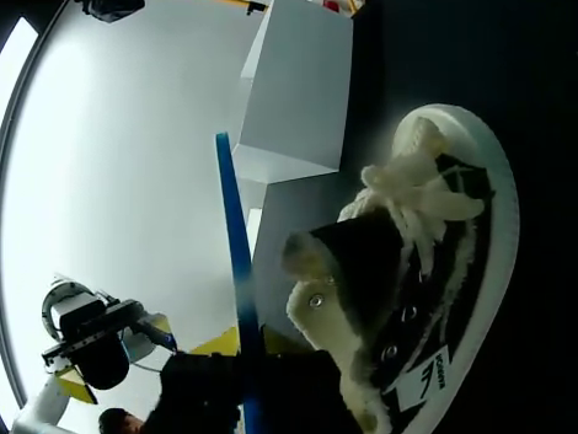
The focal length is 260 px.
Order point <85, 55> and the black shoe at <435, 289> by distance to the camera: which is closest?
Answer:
black shoe at <435, 289>
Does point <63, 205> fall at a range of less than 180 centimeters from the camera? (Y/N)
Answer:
Y
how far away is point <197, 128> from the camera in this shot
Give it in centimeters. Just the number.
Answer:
140.2
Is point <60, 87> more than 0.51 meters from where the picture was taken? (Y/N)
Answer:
Y
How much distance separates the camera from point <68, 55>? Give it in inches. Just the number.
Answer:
39.9
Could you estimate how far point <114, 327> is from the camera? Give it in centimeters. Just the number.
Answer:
21.9
